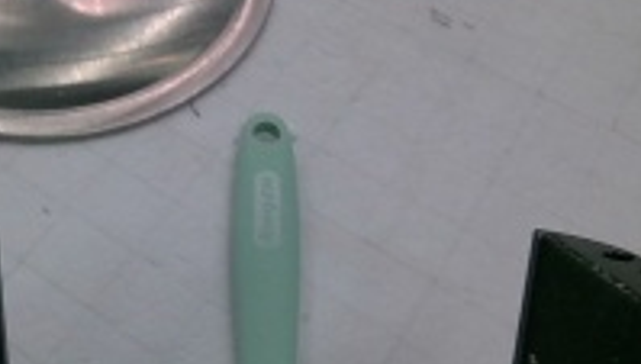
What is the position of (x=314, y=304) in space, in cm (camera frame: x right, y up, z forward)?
(-0.2, -3.2, 18.4)

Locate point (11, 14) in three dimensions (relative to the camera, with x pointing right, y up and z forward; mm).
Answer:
(-98, 54, 214)

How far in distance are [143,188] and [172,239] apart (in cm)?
1.9

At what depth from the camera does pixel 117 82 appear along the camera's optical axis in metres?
0.210

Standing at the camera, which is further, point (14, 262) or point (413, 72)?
point (413, 72)

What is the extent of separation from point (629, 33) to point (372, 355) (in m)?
0.152

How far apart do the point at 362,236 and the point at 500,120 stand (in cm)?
6.3

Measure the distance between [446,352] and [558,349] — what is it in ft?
0.289

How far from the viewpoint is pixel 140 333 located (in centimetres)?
17.1

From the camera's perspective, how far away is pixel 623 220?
216 mm

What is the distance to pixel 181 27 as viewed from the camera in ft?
0.737

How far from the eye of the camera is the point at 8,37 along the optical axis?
21.0cm

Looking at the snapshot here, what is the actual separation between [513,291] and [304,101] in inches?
3.24

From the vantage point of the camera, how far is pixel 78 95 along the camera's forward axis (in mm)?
205

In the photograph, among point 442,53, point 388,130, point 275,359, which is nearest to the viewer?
point 275,359

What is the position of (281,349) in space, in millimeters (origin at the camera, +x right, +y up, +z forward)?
(-10, -41, 172)

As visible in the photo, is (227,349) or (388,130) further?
(388,130)

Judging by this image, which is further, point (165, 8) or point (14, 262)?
point (165, 8)

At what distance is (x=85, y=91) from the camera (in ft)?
0.676

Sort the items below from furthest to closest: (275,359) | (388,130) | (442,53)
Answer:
(442,53), (388,130), (275,359)

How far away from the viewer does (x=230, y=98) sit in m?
0.218

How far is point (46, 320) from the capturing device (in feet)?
0.553

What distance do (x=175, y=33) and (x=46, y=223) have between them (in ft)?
0.250
